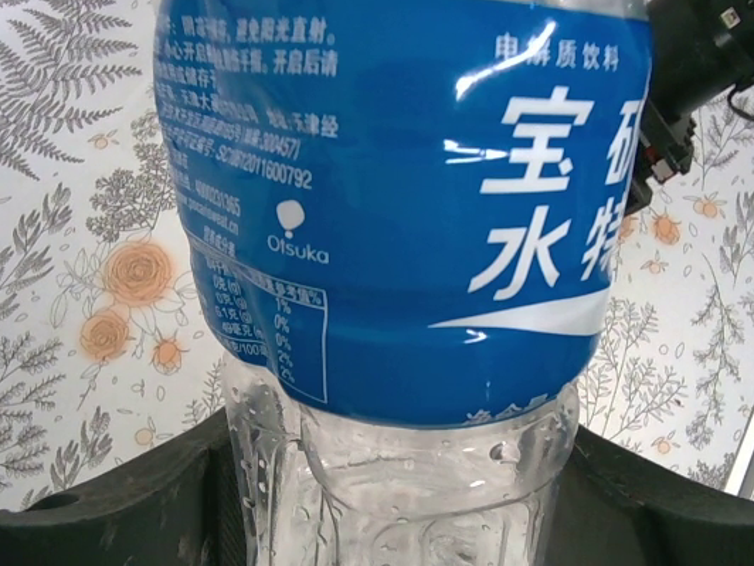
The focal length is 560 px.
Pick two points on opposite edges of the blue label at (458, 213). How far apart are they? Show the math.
Actual size ≈ 5.6 cm
Endpoints: (176, 185), (617, 229)
Size in the image = √((617 - 176)² + (229 - 185)²) = 443 px
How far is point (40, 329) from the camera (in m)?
0.32
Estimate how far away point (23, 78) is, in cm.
35.5
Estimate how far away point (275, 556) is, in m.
0.09
